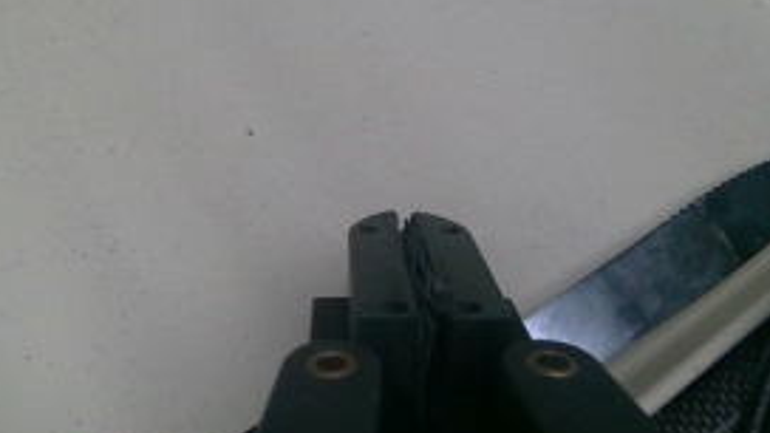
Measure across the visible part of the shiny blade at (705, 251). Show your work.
Real size ~ 1.4 cm
Edge pixels: (680, 214), (724, 277)
Apparent size = sqrt((724 - 680)**2 + (277 - 214)**2) = 77 px
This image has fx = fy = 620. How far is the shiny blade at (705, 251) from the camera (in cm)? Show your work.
Distance = focal length * real size / apparent size = 620 * 1.4 / 77 = 11.3 cm
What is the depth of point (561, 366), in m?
0.068
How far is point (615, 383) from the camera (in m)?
0.065
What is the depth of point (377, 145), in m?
0.127
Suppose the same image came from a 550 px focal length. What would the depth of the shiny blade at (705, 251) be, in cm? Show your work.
Distance = focal length * real size / apparent size = 550 * 1.4 / 77 = 10.0 cm
